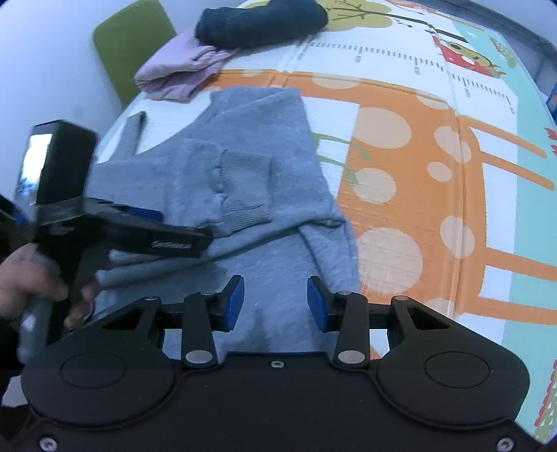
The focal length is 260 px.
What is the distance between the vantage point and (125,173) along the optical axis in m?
0.300

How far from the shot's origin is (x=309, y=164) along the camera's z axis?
26.5cm

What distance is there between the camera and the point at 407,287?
0.214 m

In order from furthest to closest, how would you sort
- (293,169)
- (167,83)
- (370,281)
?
(167,83), (293,169), (370,281)

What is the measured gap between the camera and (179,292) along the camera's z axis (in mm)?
234

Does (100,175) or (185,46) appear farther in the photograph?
(185,46)

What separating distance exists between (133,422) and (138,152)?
0.381 meters

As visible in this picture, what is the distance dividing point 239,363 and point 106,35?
121.3 centimetres

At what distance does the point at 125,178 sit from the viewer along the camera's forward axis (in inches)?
11.73

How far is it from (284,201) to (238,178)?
5.3cm

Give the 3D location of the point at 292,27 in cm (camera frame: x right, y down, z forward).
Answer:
(2.4, -36.6, 38.0)

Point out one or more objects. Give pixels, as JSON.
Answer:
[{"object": "patterned mat", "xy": [417, 146]}, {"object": "plain white wall", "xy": [52, 70]}, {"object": "play mat", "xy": [434, 173]}]

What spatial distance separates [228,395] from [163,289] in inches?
8.67

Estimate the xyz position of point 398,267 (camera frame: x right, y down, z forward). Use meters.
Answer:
(0.110, 0.038, 0.223)

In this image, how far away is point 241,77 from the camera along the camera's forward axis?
14.42 inches

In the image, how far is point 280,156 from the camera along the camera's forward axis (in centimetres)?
27.3

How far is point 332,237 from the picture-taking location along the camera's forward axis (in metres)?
0.231

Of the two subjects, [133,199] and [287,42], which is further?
[287,42]
